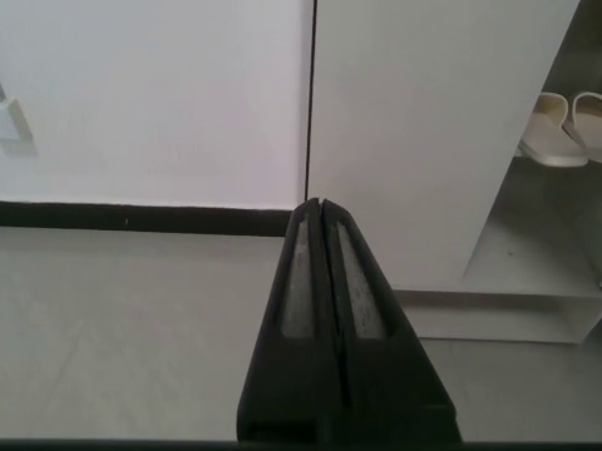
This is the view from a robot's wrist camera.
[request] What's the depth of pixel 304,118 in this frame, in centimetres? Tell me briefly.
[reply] Around 43.9cm.
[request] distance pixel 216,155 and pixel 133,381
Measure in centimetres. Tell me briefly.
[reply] Around 43.0cm, point to point.
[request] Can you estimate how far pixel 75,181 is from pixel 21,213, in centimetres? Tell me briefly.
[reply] About 17.2cm, straight-line.
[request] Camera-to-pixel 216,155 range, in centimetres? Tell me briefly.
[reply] It's about 79.6cm away.
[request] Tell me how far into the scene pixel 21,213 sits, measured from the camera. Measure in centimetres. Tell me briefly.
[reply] The depth is 88.2cm.
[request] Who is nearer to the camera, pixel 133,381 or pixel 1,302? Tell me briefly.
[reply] I'd say pixel 133,381.
